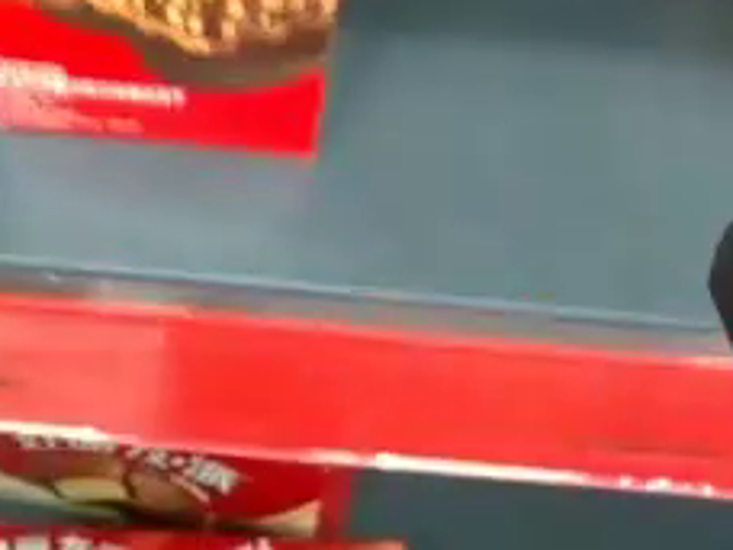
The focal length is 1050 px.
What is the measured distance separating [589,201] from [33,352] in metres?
0.168

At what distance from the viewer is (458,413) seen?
11.62 inches

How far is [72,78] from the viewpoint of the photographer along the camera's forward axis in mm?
296

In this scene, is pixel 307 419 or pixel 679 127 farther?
pixel 679 127

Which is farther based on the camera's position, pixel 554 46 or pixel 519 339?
pixel 554 46

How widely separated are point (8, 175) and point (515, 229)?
0.147m

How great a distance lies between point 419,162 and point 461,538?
0.437 m

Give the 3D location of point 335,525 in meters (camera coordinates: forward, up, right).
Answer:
(0.655, -0.153, -0.020)

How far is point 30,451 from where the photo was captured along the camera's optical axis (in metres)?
0.623

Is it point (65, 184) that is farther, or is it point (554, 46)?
point (554, 46)

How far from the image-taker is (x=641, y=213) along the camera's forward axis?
32.5 cm

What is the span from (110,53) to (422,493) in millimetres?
491

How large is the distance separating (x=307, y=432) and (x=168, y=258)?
61 mm

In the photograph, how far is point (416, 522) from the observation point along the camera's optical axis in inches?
27.91

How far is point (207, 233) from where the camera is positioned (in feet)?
0.958

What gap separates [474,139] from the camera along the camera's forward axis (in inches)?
13.27

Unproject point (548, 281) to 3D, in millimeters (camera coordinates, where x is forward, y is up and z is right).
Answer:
(299, -2, 49)

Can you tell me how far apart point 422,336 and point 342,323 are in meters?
0.022

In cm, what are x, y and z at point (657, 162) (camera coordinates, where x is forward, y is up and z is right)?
(34.3, 3.5, 8.9)

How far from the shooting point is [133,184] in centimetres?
30.0

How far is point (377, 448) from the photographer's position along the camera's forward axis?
29.9cm
